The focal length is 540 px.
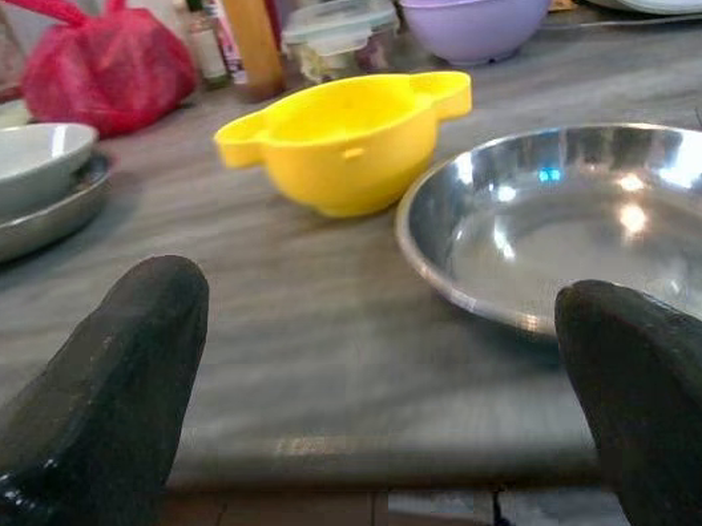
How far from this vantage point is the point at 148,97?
0.535 metres

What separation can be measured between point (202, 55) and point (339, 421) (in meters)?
0.529

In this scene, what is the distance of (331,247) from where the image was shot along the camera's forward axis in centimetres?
28.3

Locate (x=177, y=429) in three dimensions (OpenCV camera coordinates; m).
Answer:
(-0.027, 0.026, 0.085)

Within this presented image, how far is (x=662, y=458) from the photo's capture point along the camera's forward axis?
0.231 ft

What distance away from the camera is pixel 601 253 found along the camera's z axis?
0.229m

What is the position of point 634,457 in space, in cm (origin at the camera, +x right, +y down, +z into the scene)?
(4.0, 2.8, 7.7)

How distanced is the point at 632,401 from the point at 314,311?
0.577 ft

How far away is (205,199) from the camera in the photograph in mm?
371

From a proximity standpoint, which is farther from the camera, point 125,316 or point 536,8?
point 536,8

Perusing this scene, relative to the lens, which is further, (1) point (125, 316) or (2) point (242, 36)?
(2) point (242, 36)

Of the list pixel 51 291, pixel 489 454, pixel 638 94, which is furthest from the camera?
pixel 638 94

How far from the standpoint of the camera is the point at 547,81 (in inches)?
16.76

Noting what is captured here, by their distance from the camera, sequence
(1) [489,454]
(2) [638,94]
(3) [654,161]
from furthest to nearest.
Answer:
(2) [638,94], (3) [654,161], (1) [489,454]

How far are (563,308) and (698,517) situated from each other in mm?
43

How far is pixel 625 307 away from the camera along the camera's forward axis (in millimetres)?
83

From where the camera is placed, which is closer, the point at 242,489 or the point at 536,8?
the point at 242,489

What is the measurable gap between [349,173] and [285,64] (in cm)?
31.4

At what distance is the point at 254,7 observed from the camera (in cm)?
50.2

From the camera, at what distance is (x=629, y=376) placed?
7.8cm

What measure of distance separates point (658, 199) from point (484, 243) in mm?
80

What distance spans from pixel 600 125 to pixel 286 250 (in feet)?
0.561

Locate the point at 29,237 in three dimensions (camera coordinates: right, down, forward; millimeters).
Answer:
(-200, -16, 334)
